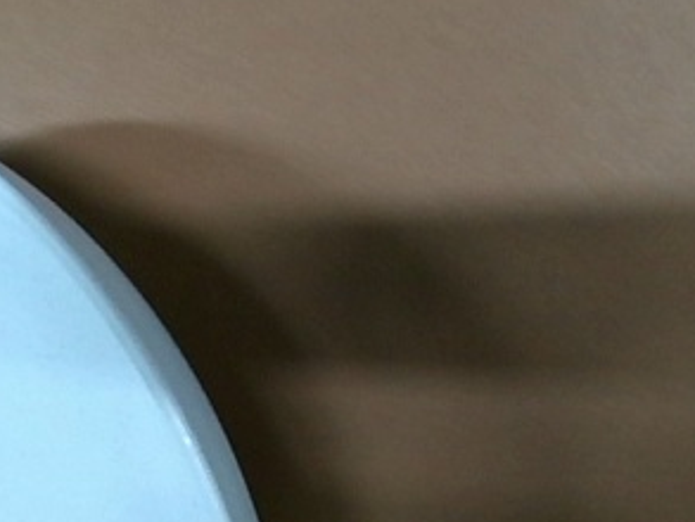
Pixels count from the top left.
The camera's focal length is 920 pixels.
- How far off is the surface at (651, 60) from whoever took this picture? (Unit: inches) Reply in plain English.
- The surface at (651, 60) is at a depth of 6.0 inches.
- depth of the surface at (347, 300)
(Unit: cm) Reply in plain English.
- The camera is separated from the surface at (347, 300) by 17.6 centimeters.
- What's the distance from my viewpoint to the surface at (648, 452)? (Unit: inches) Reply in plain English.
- The surface at (648, 452) lies at roughly 6.2 inches from the camera.
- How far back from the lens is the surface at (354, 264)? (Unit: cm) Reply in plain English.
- From the lens, the surface at (354, 264) is about 17.5 centimeters away.
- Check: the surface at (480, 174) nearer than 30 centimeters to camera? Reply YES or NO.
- YES
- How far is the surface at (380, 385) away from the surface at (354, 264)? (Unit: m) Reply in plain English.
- In the real scene, the surface at (380, 385) and the surface at (354, 264) are separated by 0.024 meters, point to point.
